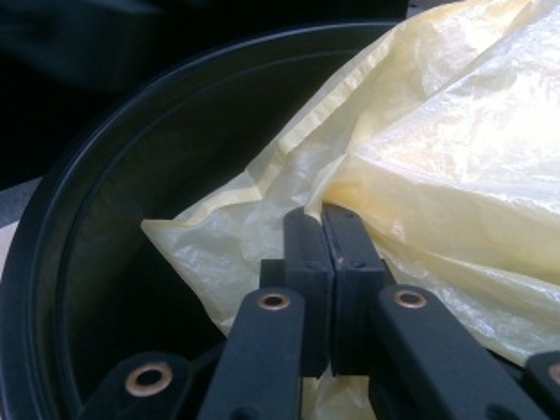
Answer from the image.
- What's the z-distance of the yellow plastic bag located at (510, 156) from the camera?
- I'd estimate 12.6 centimetres.
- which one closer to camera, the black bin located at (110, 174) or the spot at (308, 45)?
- The black bin located at (110, 174) is closer.
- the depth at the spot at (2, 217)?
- The spot at (2, 217) sits about 128.1 centimetres away.
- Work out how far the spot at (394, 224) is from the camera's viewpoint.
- It's 12.5 centimetres away.
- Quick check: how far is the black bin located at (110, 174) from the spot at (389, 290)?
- roughly 13.3 centimetres
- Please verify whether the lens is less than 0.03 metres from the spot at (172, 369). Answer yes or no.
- No
